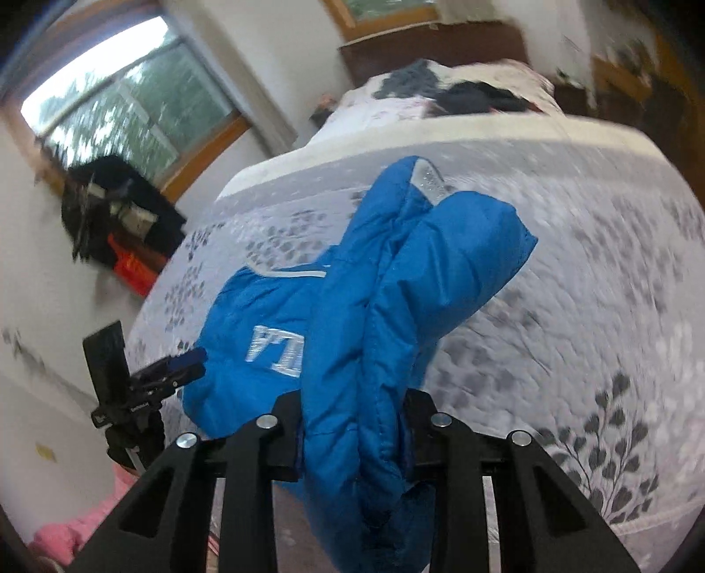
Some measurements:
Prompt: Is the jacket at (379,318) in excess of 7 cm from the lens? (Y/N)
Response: Y

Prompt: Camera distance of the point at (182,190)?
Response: About 143.8 cm.

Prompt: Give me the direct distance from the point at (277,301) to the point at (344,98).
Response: Estimated: 254.5 cm.

